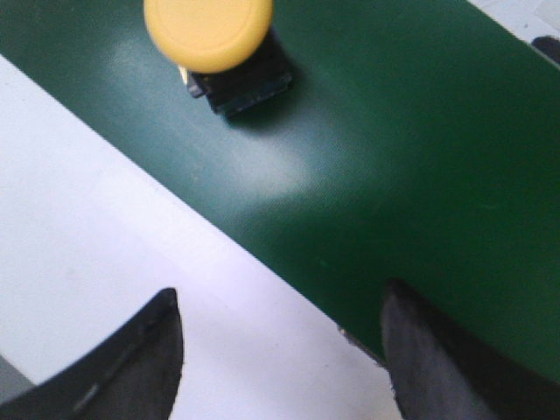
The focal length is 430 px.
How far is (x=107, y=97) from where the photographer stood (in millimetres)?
201

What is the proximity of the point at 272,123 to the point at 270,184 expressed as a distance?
28mm

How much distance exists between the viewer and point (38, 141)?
0.900 ft

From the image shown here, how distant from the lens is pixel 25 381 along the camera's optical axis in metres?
0.27

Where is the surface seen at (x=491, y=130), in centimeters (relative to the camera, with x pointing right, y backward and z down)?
(9.4, -19.1, -3.0)

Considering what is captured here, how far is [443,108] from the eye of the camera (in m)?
0.19

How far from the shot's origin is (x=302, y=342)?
0.865 ft

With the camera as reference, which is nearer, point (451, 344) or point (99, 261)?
point (451, 344)

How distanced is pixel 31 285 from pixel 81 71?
0.487ft

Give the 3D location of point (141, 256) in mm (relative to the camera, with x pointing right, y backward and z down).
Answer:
(-85, -271, 36)

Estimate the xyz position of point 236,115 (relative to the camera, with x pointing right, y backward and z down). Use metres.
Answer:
(-0.019, -0.197, -0.038)

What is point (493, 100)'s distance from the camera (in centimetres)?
19.1

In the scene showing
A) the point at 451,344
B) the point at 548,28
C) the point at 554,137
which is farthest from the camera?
the point at 548,28

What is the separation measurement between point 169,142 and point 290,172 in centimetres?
5.8

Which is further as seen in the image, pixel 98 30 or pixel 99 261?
pixel 99 261

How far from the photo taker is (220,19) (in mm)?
121

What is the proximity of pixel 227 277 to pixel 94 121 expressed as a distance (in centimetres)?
12.1

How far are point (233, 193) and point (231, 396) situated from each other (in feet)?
0.46

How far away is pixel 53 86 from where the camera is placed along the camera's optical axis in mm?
202

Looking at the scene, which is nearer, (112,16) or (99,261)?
(112,16)

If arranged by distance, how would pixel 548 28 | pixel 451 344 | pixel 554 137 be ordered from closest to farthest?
1. pixel 451 344
2. pixel 554 137
3. pixel 548 28

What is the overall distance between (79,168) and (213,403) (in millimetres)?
168

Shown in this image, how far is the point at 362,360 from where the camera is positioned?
26.1 centimetres
